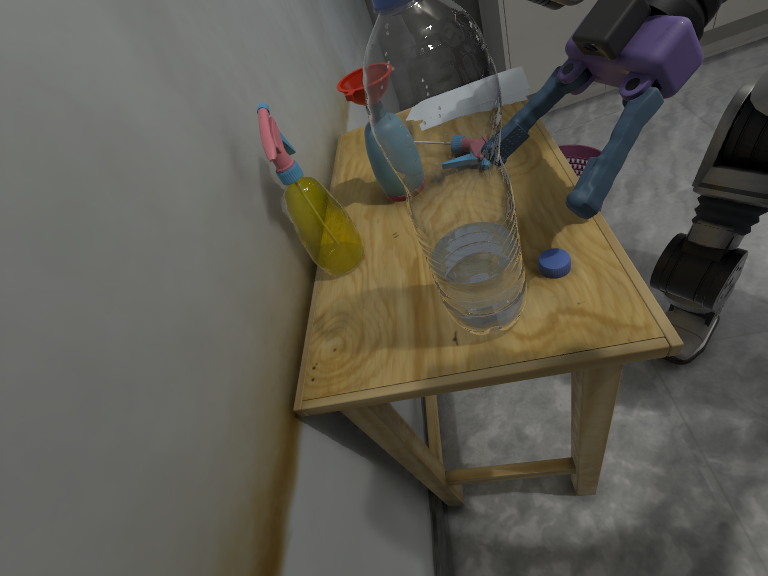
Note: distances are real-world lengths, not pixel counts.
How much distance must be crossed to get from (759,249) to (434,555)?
1239 millimetres

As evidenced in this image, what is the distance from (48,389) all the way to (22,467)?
0.136 ft

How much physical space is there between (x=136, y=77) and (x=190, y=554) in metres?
0.41

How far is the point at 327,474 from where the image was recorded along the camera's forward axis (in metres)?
0.48

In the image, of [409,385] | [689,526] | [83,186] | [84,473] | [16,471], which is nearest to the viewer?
[16,471]

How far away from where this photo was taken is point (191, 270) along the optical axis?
1.128 ft

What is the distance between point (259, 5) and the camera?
63.9cm

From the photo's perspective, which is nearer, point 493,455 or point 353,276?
point 353,276

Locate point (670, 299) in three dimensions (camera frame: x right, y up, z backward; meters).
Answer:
(0.639, -0.026, -0.821)

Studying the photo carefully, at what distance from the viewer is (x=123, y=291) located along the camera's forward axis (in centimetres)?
27.5

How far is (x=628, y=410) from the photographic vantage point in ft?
3.08

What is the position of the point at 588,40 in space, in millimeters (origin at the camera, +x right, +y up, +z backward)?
(146, 177, -263)

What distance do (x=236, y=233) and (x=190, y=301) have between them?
116 millimetres

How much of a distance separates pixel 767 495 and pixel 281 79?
4.129 feet

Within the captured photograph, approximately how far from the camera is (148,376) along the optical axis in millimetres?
277

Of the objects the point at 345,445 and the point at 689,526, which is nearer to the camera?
the point at 345,445

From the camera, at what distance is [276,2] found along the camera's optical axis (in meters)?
0.72

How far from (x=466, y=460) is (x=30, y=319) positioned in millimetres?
1004

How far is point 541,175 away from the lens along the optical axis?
531 mm

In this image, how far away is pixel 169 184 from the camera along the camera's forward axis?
1.127 ft

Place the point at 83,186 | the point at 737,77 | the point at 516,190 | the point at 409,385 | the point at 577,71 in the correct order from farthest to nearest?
the point at 737,77, the point at 516,190, the point at 409,385, the point at 577,71, the point at 83,186

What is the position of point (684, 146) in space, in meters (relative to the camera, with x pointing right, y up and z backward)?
(1.163, 0.548, -1.425)
